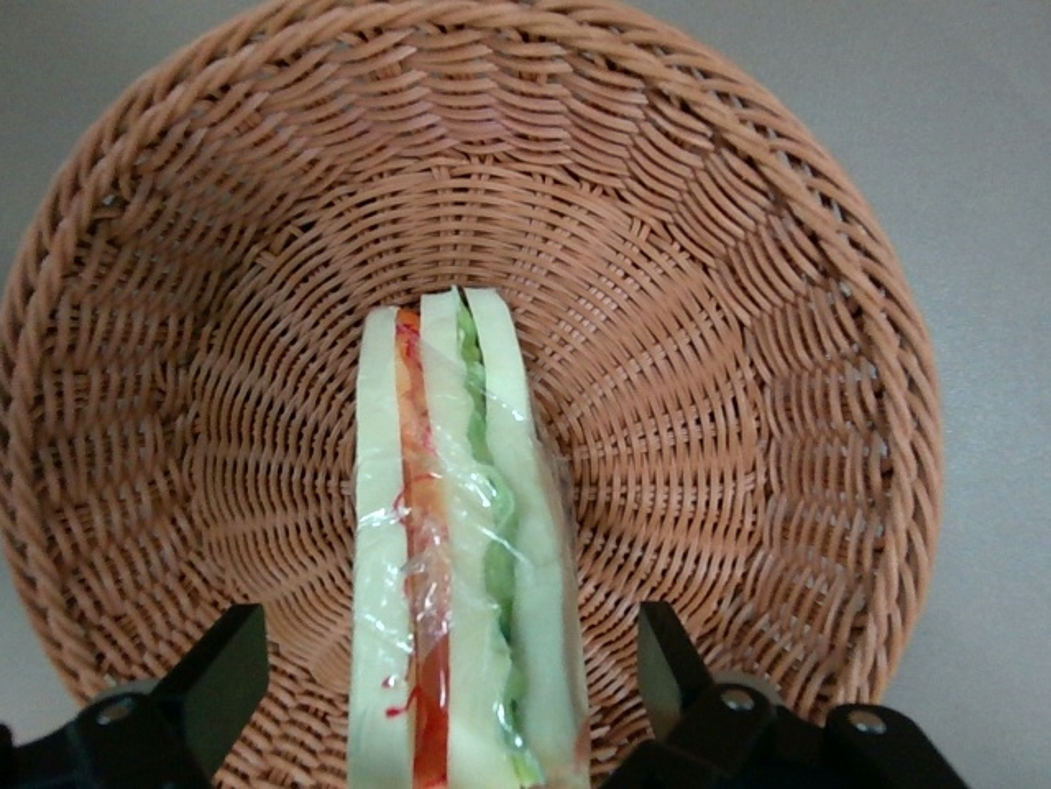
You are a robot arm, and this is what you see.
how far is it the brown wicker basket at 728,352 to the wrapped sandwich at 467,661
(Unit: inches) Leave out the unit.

5.3

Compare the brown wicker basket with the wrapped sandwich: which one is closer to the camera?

wrapped sandwich

